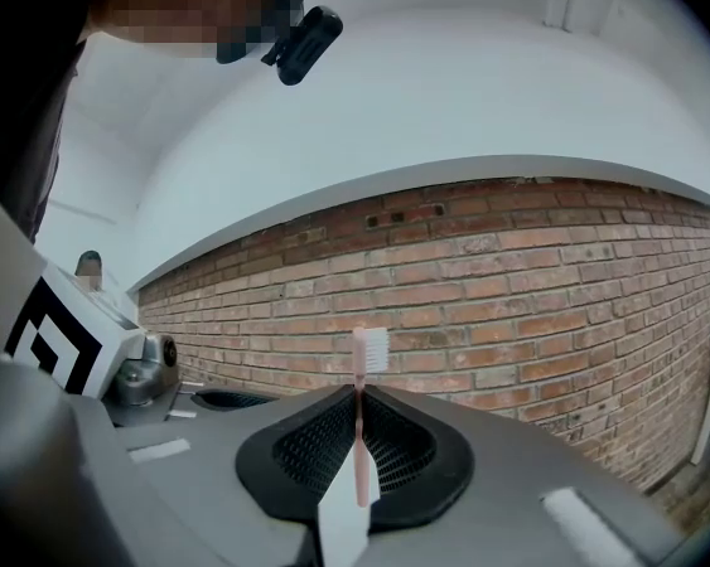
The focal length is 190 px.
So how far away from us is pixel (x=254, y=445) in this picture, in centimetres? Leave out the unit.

4.6

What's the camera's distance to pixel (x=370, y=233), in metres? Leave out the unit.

0.538

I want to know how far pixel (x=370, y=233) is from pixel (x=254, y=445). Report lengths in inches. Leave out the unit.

21.0

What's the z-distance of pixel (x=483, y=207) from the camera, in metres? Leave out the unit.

0.439

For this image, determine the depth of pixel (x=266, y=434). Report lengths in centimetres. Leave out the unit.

5.3

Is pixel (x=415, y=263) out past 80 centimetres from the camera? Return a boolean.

False

